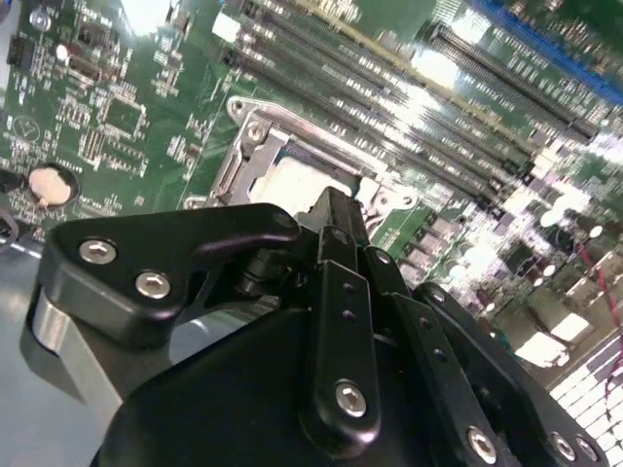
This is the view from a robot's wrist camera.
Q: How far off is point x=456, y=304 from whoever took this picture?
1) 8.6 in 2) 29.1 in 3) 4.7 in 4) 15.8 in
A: 3)
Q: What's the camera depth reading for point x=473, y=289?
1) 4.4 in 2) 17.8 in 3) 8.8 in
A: 3)
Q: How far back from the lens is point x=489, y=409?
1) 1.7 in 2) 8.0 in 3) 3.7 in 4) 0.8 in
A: 3)
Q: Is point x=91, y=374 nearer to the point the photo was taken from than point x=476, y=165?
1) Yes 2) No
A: 1)
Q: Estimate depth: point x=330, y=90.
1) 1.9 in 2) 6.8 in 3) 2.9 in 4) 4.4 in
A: 2)
